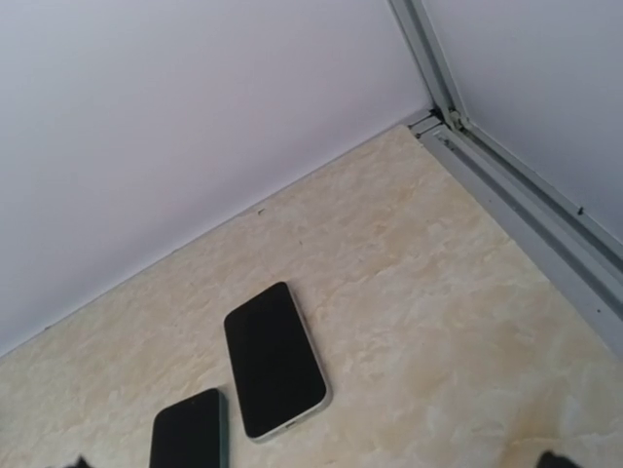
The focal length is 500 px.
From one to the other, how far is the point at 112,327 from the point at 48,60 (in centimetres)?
31.7

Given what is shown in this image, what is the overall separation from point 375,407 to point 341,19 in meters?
0.42

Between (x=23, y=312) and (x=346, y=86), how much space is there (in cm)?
55.9

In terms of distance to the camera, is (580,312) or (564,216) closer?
(580,312)

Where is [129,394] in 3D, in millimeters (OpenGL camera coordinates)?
(-171, -155, -454)

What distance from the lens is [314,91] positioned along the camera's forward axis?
583mm

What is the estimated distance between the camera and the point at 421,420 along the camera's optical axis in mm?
295

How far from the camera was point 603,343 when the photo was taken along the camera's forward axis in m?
0.27

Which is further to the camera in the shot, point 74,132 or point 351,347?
point 74,132

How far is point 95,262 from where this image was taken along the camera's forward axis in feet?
2.13

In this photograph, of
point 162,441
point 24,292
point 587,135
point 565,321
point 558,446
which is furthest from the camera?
point 24,292

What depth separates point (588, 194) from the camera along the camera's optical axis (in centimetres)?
37.7

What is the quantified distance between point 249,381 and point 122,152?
34.3cm

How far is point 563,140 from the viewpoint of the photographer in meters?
0.38

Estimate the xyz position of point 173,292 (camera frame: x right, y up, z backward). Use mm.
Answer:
(-152, -66, -557)

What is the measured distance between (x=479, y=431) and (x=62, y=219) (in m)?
0.56

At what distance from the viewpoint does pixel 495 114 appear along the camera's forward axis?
50.0 cm

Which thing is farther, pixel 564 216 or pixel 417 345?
pixel 564 216

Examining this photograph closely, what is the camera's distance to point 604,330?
0.28 metres

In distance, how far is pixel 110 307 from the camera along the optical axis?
60.6 cm

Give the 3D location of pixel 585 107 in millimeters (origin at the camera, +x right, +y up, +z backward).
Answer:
(197, 89, -317)

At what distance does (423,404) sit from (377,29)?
431 millimetres

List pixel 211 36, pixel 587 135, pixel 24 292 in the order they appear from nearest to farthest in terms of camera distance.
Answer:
1. pixel 587 135
2. pixel 211 36
3. pixel 24 292
